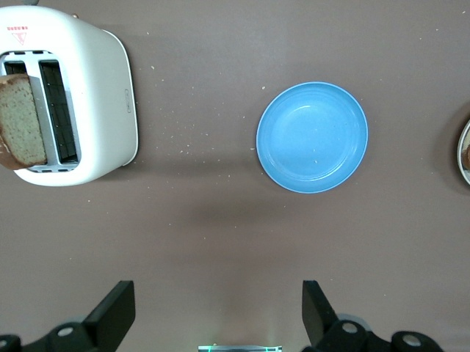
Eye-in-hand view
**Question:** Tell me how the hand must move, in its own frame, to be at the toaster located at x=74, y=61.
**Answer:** Left by 18.8 cm, up by 18.9 cm, forward by 19.6 cm

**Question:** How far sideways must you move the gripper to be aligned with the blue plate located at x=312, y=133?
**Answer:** Right by 14.6 cm

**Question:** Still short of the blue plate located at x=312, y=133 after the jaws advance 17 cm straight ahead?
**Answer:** Yes

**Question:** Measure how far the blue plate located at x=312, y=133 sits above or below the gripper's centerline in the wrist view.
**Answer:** Up by 11.4 cm

